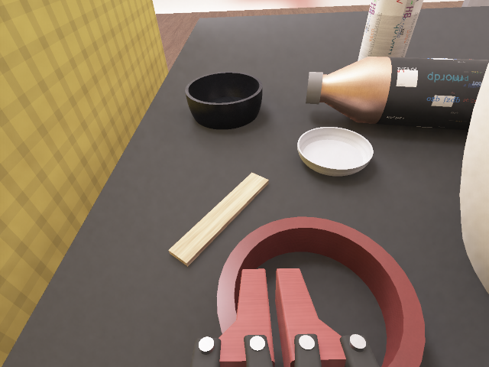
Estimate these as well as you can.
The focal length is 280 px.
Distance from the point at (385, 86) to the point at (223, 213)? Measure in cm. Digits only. 17.6
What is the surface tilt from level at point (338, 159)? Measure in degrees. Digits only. 0
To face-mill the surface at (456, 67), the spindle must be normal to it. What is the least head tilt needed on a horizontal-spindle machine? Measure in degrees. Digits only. 71
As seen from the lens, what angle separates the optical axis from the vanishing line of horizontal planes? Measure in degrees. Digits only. 43
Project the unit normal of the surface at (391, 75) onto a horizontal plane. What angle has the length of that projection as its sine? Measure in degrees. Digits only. 39
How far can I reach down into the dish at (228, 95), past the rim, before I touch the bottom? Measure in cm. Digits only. 2.7
